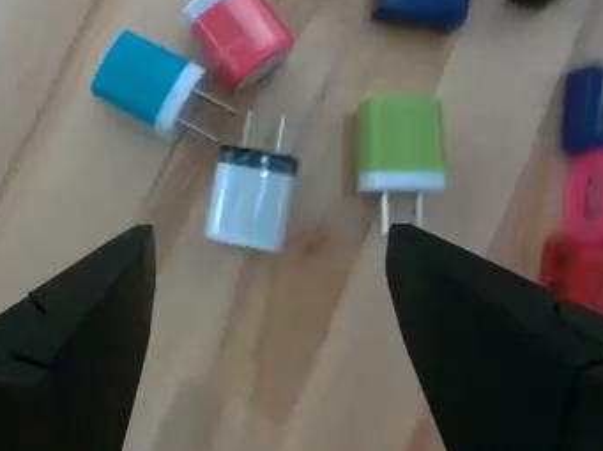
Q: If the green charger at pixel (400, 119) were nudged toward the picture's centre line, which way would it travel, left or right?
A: left
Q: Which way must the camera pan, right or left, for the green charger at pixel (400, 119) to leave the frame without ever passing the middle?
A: left
